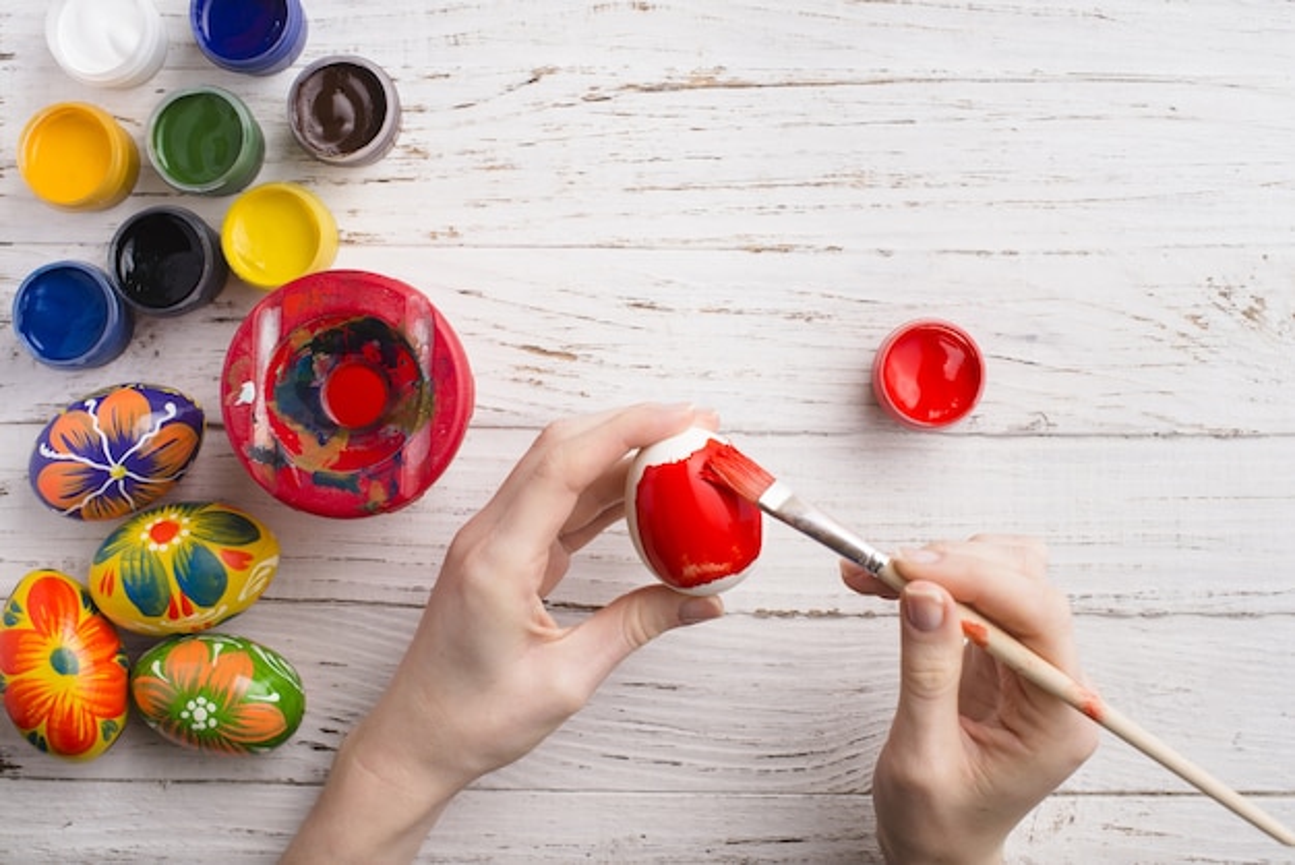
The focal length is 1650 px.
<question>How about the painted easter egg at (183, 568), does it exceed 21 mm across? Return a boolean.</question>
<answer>true</answer>
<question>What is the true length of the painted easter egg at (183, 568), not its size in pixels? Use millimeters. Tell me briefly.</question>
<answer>65 mm or so.</answer>
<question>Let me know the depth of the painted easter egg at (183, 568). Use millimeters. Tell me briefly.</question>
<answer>Close to 553 mm.</answer>
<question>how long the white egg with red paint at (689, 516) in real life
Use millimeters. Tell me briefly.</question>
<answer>Somewhere around 49 mm.</answer>
